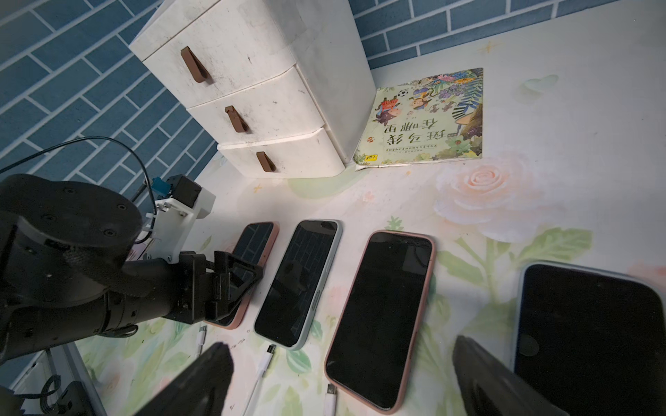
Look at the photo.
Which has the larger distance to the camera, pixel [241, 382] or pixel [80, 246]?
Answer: pixel [241, 382]
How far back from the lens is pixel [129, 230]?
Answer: 174 mm
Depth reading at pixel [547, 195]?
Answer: 226 mm
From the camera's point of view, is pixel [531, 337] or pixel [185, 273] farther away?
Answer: pixel [185, 273]
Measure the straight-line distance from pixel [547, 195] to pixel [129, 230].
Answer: 364 mm
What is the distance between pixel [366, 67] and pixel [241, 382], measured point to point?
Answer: 462 mm
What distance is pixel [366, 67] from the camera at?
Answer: 403 mm
